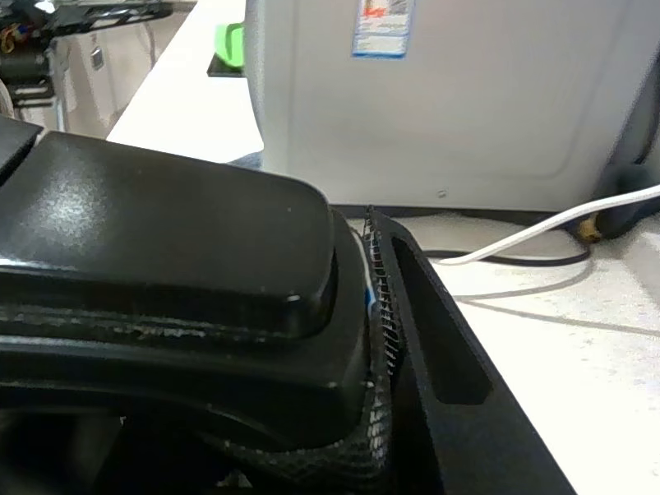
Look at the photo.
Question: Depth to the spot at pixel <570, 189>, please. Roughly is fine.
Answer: 56 centimetres

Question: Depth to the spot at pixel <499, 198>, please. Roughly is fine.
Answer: 56 centimetres

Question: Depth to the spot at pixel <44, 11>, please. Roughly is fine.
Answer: 118 centimetres

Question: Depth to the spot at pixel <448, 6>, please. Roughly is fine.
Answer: 44 centimetres

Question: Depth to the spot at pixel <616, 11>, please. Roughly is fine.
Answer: 46 centimetres

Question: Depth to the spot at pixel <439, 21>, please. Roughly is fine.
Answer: 45 centimetres

